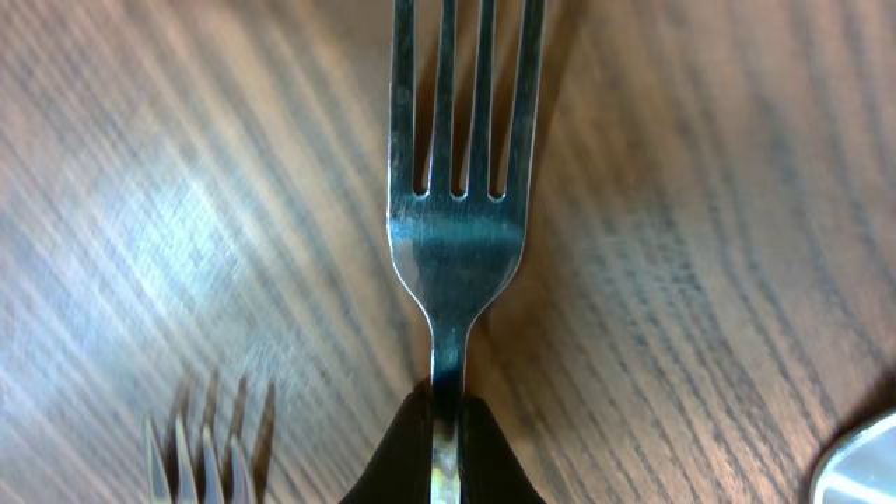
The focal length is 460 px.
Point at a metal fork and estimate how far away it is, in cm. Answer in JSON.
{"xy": [455, 233], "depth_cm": 8.1}
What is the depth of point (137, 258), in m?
0.087
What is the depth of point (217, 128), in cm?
7.9
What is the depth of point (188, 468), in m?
0.103
